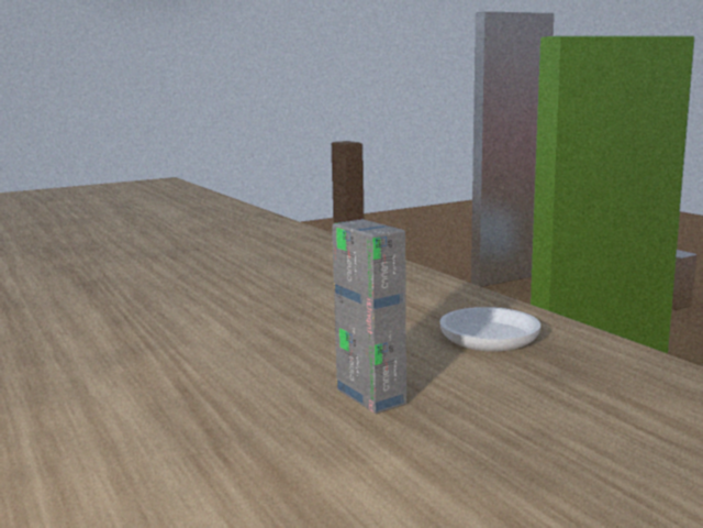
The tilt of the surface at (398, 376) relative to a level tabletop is 90°.
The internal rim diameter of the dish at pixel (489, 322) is 54 millimetres.
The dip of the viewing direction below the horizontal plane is 14°.
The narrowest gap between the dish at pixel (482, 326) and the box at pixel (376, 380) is 68 millimetres.
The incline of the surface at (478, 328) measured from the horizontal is 1°.
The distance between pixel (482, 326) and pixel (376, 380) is 136 millimetres.
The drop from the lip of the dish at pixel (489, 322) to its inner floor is 8 millimetres.
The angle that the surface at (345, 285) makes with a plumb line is 0°.
